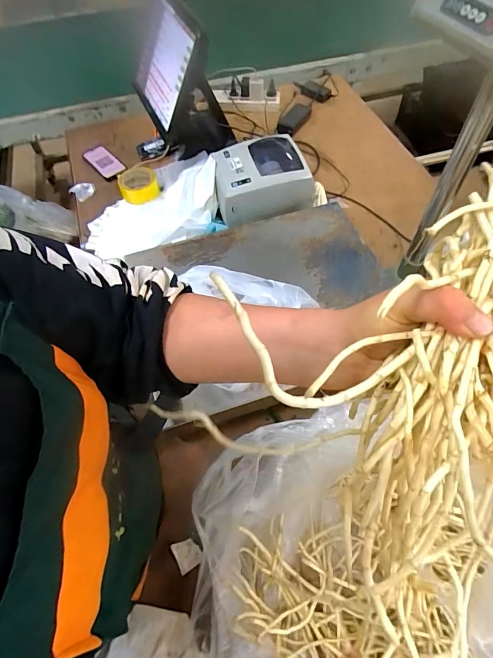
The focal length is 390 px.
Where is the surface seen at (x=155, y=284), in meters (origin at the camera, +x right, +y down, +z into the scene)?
(-0.087, -0.043, 0.374)

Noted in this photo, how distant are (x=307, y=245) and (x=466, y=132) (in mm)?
325

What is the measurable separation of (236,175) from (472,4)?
0.538 metres

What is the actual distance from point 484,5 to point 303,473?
1.971 feet

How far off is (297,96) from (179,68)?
503 mm

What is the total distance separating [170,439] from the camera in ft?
2.387

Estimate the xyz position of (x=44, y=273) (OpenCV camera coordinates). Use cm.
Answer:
(-16.3, -4.4, 31.4)

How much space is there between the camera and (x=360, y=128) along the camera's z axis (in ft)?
4.031

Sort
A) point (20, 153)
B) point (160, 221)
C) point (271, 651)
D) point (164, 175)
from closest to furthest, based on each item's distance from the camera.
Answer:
point (271, 651) < point (160, 221) < point (164, 175) < point (20, 153)

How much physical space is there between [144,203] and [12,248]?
2.648ft

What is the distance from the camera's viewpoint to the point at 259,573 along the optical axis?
1.902ft

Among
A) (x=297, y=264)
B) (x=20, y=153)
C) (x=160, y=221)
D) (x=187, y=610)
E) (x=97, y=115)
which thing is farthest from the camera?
(x=20, y=153)

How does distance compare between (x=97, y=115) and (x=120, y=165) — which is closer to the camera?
(x=120, y=165)

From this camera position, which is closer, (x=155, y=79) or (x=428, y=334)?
(x=428, y=334)

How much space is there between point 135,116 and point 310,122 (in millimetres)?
601

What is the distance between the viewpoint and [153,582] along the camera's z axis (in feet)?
2.001

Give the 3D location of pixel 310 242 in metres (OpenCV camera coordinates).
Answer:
(0.137, -0.183, 0.827)

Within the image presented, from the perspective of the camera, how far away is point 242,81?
1.258 metres

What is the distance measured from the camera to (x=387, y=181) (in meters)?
1.186

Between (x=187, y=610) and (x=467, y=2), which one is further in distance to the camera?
(x=187, y=610)

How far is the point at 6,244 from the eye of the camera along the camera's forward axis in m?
0.297

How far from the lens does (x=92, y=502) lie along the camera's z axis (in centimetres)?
30.4

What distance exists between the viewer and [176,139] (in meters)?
1.194
